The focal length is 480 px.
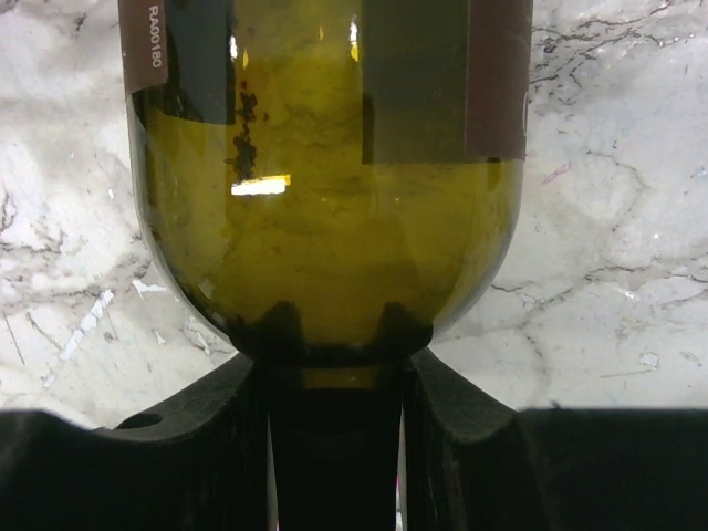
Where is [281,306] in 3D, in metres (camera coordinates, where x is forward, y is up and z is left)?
(0.083, -0.007, 0.012)

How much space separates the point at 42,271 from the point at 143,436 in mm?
218

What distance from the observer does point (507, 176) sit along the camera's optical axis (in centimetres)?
8.3

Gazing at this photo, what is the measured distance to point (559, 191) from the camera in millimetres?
160

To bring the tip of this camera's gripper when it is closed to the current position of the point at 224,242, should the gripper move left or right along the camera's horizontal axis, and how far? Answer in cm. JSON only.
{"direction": "left", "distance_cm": 1.9}

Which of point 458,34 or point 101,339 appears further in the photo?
point 101,339

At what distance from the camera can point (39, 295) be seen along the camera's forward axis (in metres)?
0.243

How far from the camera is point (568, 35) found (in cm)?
14.5

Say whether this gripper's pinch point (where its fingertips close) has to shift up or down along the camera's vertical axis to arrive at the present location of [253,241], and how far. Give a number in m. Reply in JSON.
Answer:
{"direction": "up", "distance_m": 0.024}

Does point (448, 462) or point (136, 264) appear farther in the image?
point (136, 264)

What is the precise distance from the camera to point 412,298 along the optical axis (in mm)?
84

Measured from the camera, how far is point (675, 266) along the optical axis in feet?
0.518

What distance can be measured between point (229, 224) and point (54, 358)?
0.755 ft

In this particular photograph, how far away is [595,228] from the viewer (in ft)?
0.527

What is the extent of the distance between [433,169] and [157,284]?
0.178 meters

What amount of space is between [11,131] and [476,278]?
22.3 centimetres

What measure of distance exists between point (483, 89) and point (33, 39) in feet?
0.664

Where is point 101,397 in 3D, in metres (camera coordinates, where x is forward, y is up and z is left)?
(0.256, -0.071, 0.135)

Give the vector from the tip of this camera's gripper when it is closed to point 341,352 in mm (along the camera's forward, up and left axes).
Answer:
(-62, 4, -1)

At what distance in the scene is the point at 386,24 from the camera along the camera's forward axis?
0.068 m

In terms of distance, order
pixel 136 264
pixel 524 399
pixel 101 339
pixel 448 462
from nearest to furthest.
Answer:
1. pixel 448 462
2. pixel 524 399
3. pixel 136 264
4. pixel 101 339

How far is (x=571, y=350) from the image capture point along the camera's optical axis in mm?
177

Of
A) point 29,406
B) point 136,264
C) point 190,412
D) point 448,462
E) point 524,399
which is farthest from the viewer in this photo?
point 29,406

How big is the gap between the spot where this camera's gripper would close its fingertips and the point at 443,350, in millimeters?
59

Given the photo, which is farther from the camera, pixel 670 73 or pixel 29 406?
pixel 29 406

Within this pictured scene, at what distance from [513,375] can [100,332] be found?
197 mm

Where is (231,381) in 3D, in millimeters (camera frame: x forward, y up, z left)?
(94, -23, 24)
